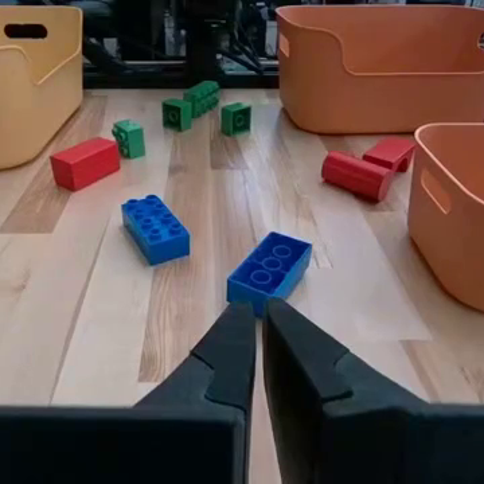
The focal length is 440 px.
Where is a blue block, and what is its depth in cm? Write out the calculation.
Location: (265, 277)
Edge pixels: (250, 255), (291, 292)
Apparent size = sqrt((291 - 250)**2 + (292 - 255)**2) = 55 px
True size ~ 3.7 cm
Depth = focal length * true size / apparent size = 440 * 3.7 / 55 = 29.6 cm
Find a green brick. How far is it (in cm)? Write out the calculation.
Location: (128, 132)
Edge pixels: (122, 120), (138, 157)
Apparent size = sqrt((138 - 122)**2 + (157 - 120)**2) = 40 px
True size ~ 4.2 cm
Depth = focal length * true size / apparent size = 440 * 4.2 / 40 = 46.2 cm
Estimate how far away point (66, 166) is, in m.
0.399
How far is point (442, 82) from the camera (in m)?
0.483
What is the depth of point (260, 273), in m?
0.283
